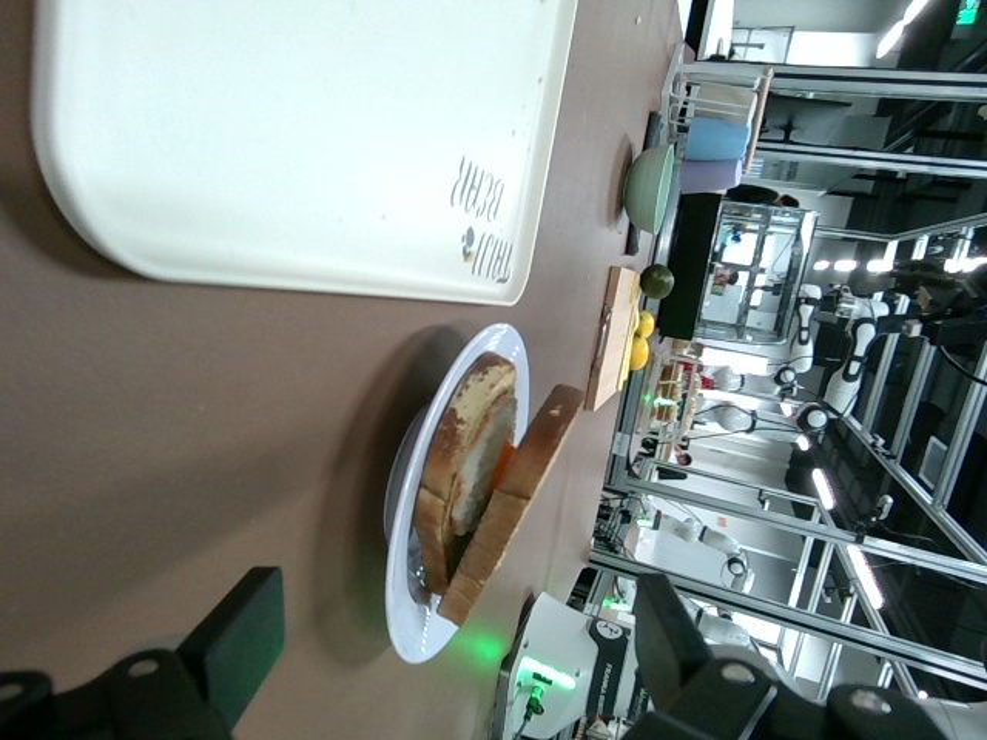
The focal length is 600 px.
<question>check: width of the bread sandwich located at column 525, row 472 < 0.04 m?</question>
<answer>yes</answer>
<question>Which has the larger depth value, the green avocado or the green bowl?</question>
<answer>the green avocado</answer>
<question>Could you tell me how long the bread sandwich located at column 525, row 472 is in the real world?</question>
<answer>about 0.158 m</answer>
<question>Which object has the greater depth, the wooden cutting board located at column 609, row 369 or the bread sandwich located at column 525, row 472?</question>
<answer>the wooden cutting board</answer>
